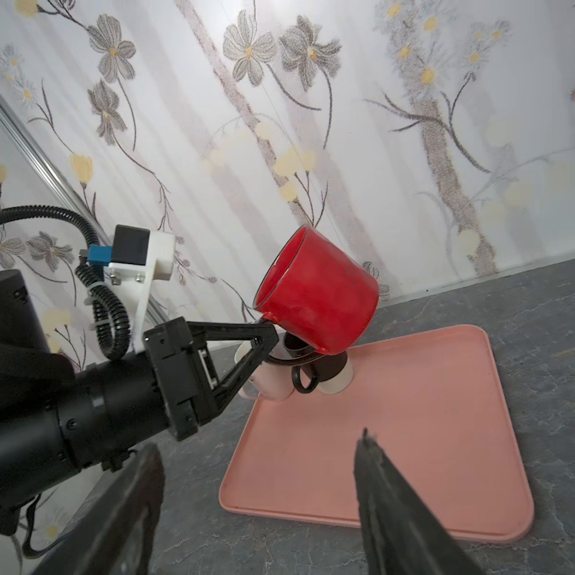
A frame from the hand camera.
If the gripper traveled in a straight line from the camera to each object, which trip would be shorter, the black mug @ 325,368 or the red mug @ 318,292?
the red mug

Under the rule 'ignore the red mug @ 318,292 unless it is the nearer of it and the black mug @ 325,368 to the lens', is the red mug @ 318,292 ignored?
no

